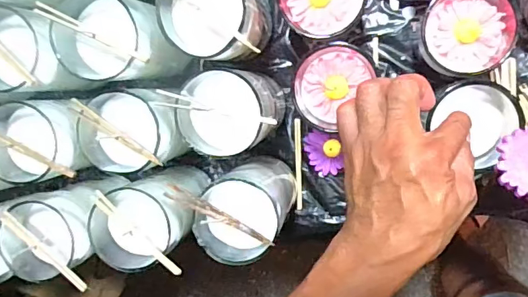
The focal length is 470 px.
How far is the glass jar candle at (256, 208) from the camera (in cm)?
41.2
